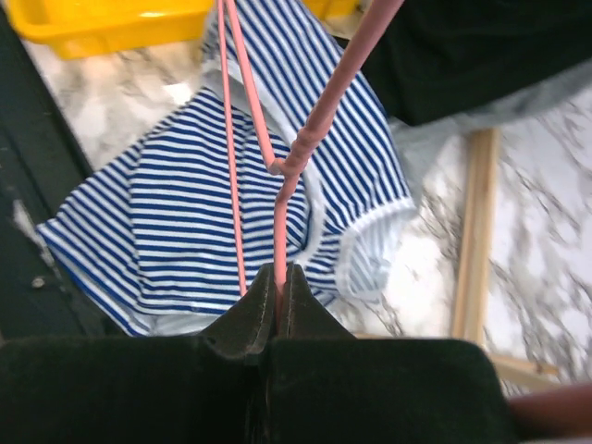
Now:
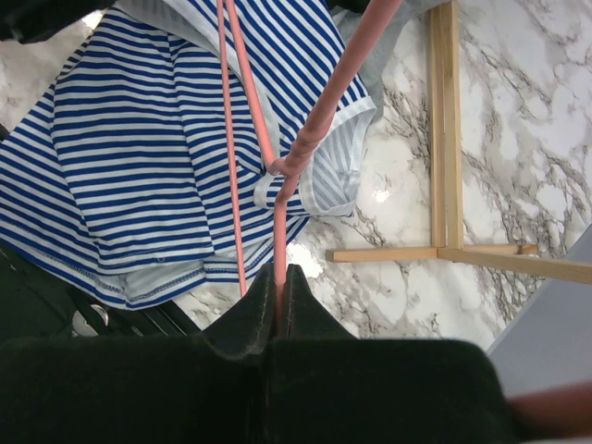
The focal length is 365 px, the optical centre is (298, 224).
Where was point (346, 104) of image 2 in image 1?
[389, 200]
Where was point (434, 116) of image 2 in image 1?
[467, 222]
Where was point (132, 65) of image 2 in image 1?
[211, 135]
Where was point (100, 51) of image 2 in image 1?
[188, 120]
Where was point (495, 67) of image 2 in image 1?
[529, 188]
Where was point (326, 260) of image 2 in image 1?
hidden
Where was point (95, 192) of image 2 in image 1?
[154, 237]
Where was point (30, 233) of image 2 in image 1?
[86, 260]
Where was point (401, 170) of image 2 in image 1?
[429, 267]
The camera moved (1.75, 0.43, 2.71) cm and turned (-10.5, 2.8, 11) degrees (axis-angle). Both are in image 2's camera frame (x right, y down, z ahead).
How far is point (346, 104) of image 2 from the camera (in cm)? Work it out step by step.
Match in image 1: (389, 200)
Lens distortion: small
Corrected for the turn = (389, 200) rotated by (10.5, -2.8, -11) degrees = (360, 116)
Shift in x = 360 − 346 = 14 px
Pixels from centre = 360 − 298 = 62 px
Depth = (focal length × move right − pixels from centre × move ahead) / shift = (365 × 1.75 − 62 × 2.71) / 14 = (638.75 − 168.02) / 14 = 470.73 / 14 = 33.6 cm
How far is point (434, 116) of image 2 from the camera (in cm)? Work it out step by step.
Match in image 1: (467, 222)
Lens distortion: small
Corrected for the turn = (467, 222) rotated by (10.5, -2.8, -11) degrees = (440, 124)
Shift in y = 124 − 116 = 8 px, too small to triangulate
Depth ≈ 41.6 cm
